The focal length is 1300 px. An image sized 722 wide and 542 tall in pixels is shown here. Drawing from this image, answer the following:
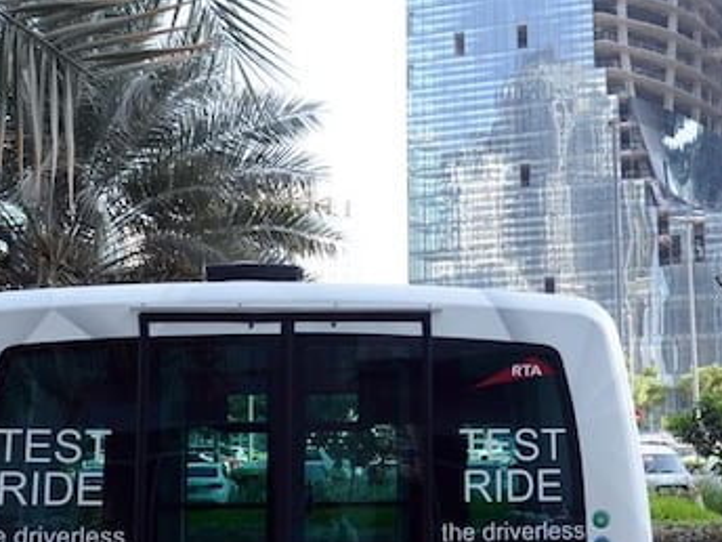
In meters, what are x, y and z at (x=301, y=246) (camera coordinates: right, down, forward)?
(-0.85, -0.35, 19.04)

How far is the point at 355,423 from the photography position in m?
6.18

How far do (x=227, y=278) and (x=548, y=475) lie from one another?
6.42ft

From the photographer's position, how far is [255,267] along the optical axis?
22.5 feet

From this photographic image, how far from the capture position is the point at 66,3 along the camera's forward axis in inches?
179

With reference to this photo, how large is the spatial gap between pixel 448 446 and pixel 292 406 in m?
0.77

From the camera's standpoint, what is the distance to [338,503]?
610 centimetres

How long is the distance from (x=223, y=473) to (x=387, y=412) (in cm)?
81

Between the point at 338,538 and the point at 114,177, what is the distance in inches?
463

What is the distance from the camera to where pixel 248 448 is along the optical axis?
6147 mm

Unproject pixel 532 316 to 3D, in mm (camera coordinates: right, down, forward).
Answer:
(851, 225, 6392)

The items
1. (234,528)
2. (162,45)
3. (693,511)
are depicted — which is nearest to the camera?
(162,45)

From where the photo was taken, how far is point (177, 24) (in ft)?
17.1

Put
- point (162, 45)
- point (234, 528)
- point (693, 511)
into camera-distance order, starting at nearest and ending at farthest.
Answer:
point (162, 45)
point (234, 528)
point (693, 511)

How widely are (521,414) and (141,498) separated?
6.03 feet

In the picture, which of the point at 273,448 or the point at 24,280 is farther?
the point at 24,280

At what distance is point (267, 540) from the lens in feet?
19.8

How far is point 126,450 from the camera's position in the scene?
20.2ft

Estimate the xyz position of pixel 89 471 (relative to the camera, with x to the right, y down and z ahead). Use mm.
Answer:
(-1256, 936, 6174)

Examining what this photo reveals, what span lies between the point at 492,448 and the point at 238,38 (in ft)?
7.53

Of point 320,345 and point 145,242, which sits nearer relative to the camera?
point 320,345

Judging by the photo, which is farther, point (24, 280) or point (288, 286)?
point (24, 280)

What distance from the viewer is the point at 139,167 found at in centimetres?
1750
